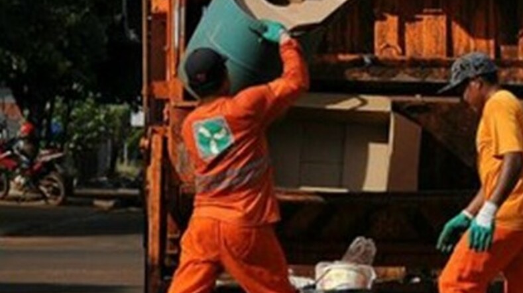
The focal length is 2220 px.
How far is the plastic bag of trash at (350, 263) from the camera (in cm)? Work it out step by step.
Opposite edges: (314, 274), (376, 274)
Physical size ~ 29.1 cm
Size in pixels = 376 - 314 = 62 px
Distance = focal length * physical size / size in pixels = 2220 * 29.1 / 62 = 1042.0 cm
